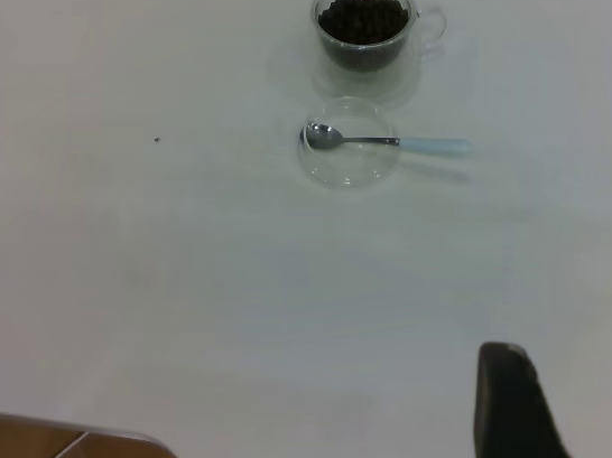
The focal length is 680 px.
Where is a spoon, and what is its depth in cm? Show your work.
Location: (322, 137)
Endpoints: (299, 134), (469, 153)
Span in the image = √((469 − 299)² + (153 − 134)²) = 171 px
Physical span ≈ 14.1 cm
Distance = focal length × physical span ÷ span in the image = 680 × 14.1 ÷ 171 = 56.1 cm
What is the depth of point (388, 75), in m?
0.60
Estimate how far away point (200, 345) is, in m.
0.48
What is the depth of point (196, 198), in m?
0.54
